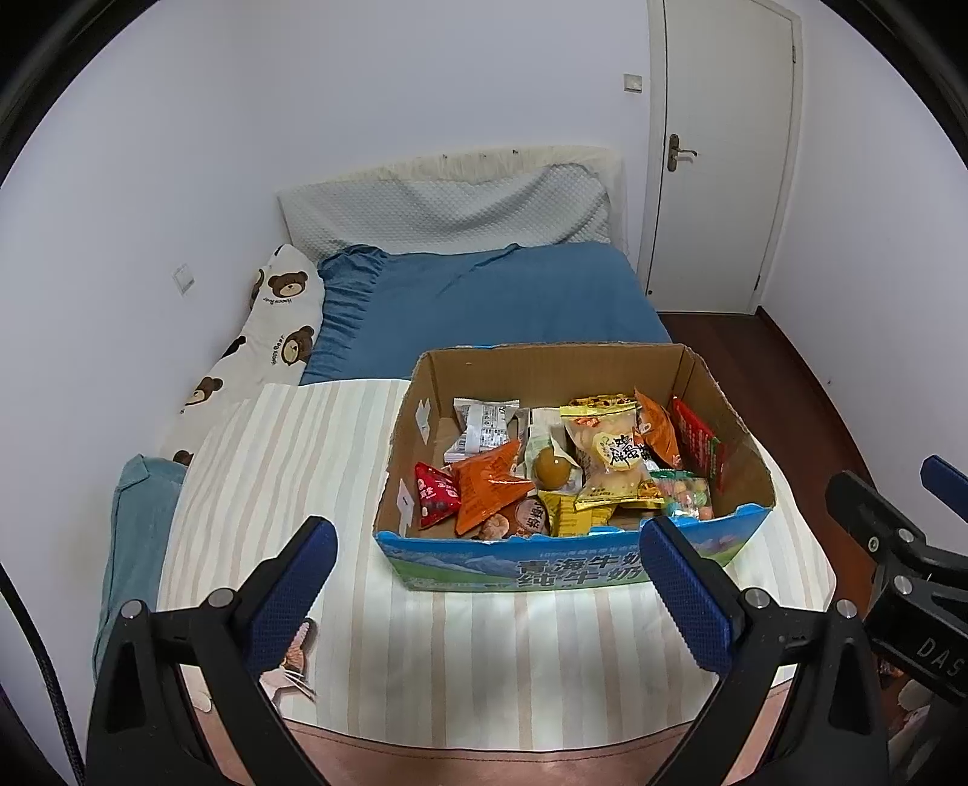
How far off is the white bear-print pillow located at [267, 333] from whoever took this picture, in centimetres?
108.9cm
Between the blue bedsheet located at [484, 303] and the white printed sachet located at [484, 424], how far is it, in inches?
33.9in
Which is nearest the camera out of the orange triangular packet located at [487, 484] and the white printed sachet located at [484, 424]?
the orange triangular packet
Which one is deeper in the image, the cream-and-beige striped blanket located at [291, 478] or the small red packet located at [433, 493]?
the cream-and-beige striped blanket
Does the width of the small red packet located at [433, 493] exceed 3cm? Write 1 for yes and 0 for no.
1
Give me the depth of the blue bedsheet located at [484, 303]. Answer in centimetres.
120.3cm
